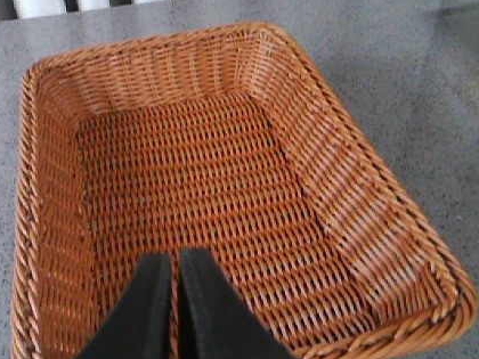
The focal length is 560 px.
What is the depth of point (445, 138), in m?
0.491
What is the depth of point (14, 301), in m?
0.307
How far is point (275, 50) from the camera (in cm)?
51.1
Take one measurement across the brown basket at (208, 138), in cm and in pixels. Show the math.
Actual span ≈ 24.4 cm
Opposite edges: (18, 222), (403, 189)
Apparent span = sqrt((403 - 18)^2 + (222 - 189)^2) = 386 px
